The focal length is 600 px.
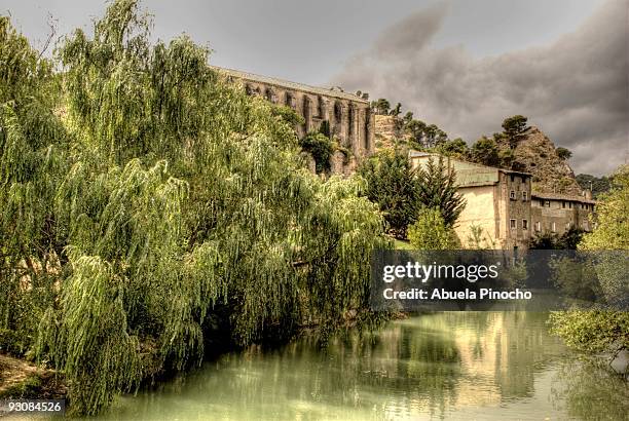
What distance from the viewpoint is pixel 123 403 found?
14781mm

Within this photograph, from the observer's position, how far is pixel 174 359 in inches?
758

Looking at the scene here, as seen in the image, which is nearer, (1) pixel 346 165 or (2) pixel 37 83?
(2) pixel 37 83

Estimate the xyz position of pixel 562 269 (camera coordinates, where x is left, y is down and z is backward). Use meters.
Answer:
(-9.19, 2.19, -22.25)

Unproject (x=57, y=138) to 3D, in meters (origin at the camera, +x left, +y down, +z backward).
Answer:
(5.84, -1.64, -13.63)

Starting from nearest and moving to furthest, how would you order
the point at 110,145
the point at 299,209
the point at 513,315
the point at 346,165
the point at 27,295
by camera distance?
the point at 27,295 < the point at 110,145 < the point at 299,209 < the point at 513,315 < the point at 346,165

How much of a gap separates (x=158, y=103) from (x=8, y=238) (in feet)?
19.8

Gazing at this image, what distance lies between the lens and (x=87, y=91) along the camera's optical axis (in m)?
16.0

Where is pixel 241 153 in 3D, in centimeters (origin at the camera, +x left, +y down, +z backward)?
(225, -174, -1836)

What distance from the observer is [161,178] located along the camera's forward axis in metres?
14.6

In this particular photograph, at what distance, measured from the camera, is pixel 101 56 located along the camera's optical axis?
16406mm

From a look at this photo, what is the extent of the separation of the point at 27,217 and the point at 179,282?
3.73m

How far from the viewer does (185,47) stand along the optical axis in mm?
17438

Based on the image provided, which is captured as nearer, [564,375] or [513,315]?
[564,375]

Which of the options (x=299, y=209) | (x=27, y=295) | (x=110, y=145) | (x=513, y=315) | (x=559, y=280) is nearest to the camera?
(x=27, y=295)

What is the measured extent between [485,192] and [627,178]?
126 ft

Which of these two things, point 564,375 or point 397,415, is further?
point 564,375

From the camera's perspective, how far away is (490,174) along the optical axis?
5638cm

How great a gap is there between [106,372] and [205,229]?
228 inches

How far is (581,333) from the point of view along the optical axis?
17906 mm

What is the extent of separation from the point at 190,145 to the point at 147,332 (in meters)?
5.62

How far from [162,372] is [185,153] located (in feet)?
21.3

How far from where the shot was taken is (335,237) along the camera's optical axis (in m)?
19.8
